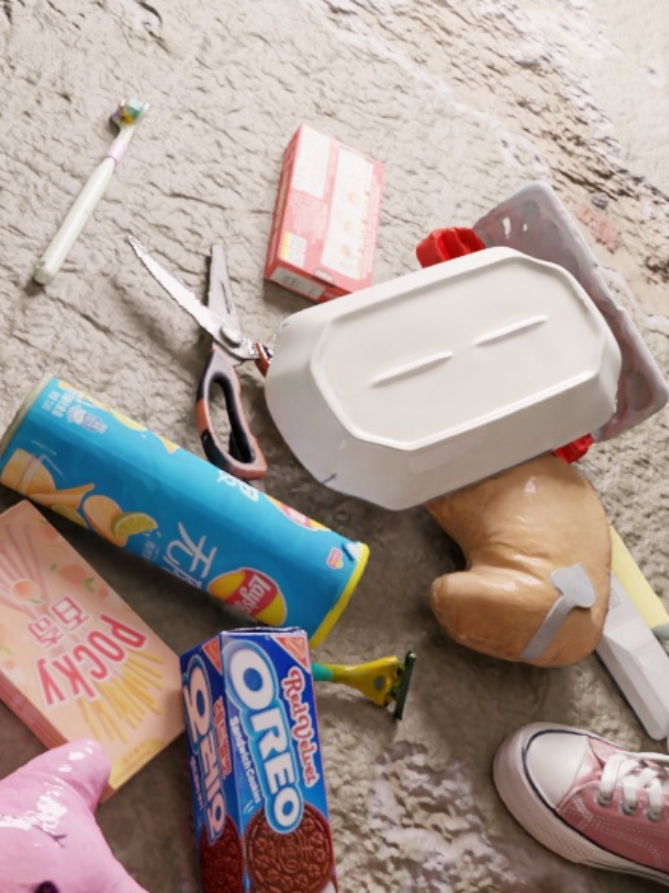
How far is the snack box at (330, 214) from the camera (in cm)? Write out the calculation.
Opposite edges: (338, 141), (309, 300)
True size parallel to the image plane ≈ 12.2 cm
Size in pixels = sqrt((338 - 309)^2 + (300 - 141)^2) = 162 px
Focal length ≈ 1390 px
Distance = focal length * true size / size in pixels = 1390 * 12.2 / 162 = 104.7 cm
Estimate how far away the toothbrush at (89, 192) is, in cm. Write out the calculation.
Opposite edges: (137, 98), (42, 285)
True size parallel to the image plane ≈ 14.1 cm
Size in pixels = sqrt((137 - 42)^2 + (285 - 98)^2) = 210 px
Distance = focal length * true size / size in pixels = 1390 * 14.1 / 210 = 93.3 cm
